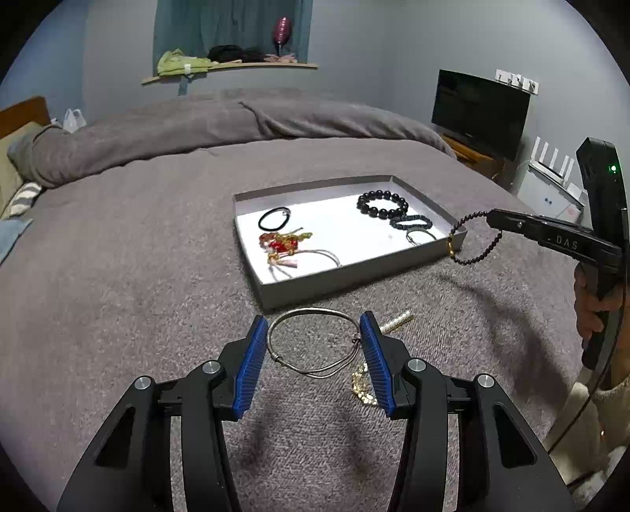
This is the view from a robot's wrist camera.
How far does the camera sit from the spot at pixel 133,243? approximately 293 millimeters
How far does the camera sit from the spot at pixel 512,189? approximately 1043 millimeters
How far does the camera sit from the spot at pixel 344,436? approximately 136 millimeters
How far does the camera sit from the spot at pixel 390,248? approximately 309 millimeters
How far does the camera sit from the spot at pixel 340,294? approximately 244 millimeters
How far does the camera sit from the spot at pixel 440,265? approximately 287 millimeters
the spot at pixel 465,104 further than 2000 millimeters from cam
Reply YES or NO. NO
